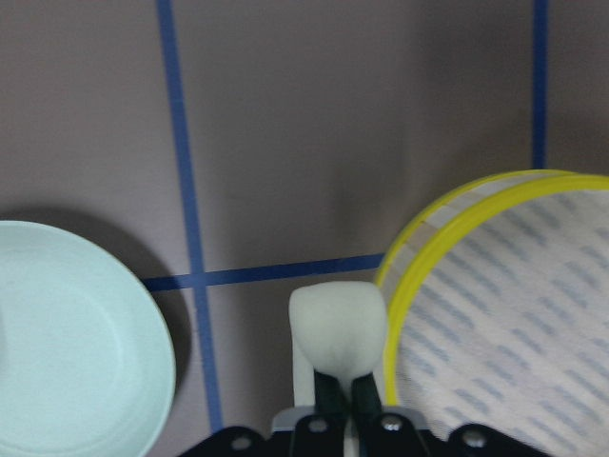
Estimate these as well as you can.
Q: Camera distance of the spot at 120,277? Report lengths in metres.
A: Approximately 0.30 metres.
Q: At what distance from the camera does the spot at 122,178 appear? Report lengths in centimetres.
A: 30 centimetres or so.
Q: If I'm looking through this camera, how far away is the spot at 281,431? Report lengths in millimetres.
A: 118 millimetres or so.
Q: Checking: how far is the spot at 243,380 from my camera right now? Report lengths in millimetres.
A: I'd estimate 323 millimetres.
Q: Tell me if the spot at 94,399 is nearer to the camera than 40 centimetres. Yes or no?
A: yes
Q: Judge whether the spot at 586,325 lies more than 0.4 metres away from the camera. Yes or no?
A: no
